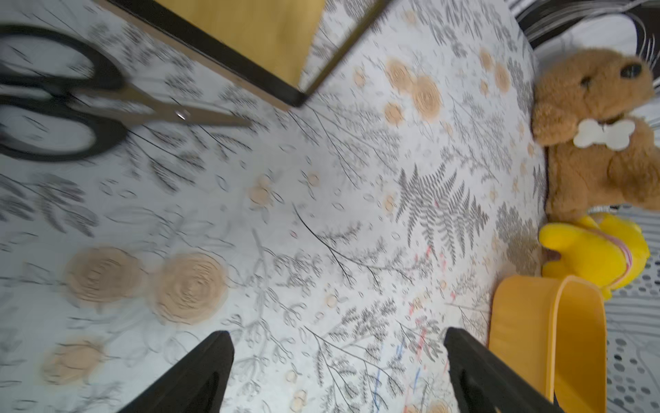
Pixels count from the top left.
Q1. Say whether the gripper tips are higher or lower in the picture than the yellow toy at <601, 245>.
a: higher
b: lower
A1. b

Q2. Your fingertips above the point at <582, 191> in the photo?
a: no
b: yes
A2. a

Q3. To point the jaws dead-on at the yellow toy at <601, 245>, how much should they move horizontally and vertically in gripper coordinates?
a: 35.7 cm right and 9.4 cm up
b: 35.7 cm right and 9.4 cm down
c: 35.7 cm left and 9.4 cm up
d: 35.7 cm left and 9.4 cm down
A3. b

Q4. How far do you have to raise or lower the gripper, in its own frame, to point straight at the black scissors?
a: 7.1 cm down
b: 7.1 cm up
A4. b

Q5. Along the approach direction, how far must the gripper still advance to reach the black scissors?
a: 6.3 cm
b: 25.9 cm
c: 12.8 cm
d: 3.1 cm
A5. a

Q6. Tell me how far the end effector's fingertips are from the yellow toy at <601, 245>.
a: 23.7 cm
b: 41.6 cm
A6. b

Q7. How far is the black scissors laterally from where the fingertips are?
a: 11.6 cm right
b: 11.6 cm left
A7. b

